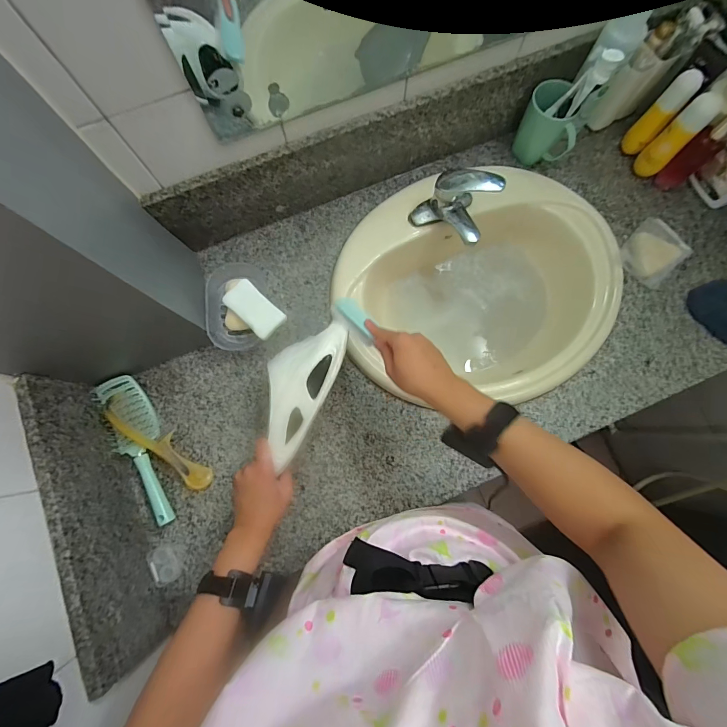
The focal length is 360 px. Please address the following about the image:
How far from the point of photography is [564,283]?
670 millimetres

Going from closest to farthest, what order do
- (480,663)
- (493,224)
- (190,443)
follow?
(480,663)
(190,443)
(493,224)

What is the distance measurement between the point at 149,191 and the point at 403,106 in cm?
41.2

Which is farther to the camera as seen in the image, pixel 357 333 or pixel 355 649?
pixel 357 333

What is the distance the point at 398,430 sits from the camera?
60.7 centimetres

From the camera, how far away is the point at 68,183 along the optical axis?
0.410 meters

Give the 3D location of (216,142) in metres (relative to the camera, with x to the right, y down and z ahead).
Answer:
(-0.208, -0.314, 0.507)

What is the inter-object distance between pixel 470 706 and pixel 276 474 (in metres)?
0.351

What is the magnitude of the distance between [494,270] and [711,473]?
0.832 m

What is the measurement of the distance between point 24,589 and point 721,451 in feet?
4.462

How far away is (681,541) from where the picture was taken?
288mm

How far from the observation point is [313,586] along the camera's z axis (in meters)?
0.447

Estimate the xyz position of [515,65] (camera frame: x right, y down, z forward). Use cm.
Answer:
(24.6, -48.1, 57.5)

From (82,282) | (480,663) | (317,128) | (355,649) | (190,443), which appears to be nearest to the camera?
(480,663)

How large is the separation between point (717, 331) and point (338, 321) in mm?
657

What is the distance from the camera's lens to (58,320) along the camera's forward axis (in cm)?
48.9

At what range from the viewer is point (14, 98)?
13.38 inches

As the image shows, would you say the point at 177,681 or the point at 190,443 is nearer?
the point at 177,681

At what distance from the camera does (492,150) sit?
714 mm

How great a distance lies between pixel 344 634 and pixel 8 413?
496mm

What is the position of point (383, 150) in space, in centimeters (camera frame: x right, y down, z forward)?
(3.5, -37.3, 62.5)

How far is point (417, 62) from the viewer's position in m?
0.519

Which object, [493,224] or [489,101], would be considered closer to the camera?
[489,101]
